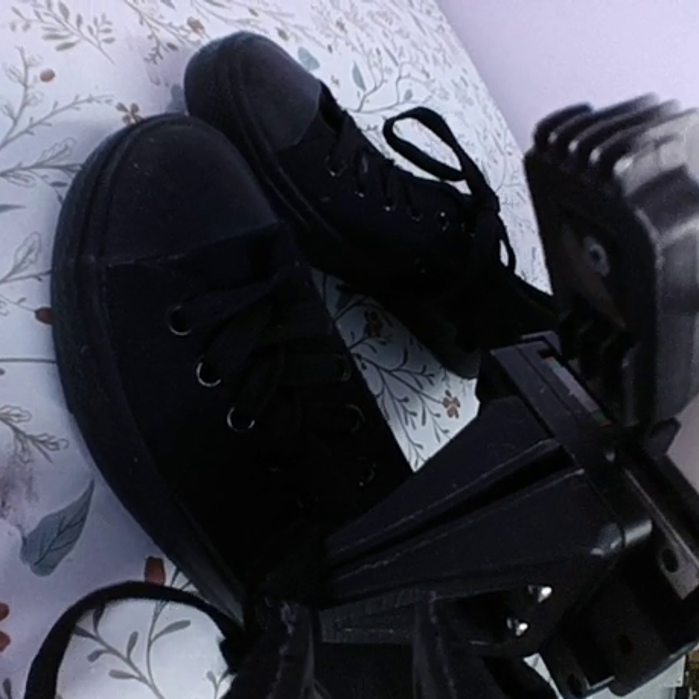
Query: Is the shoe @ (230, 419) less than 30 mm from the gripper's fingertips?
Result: No.
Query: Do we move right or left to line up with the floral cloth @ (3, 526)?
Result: Left.
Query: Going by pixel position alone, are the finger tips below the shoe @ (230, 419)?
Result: Yes.
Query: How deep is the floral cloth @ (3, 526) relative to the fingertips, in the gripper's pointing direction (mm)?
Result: 18 mm.
